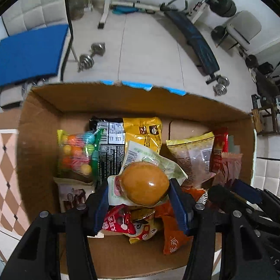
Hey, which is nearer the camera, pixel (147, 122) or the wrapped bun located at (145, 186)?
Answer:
The wrapped bun located at (145, 186).
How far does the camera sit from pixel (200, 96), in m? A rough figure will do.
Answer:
0.14 metres.
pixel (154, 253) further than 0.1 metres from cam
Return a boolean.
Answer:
True
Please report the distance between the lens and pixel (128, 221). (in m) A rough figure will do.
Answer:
0.17 metres.
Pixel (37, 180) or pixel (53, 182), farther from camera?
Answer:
Pixel (53, 182).
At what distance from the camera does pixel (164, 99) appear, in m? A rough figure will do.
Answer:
0.15 metres.
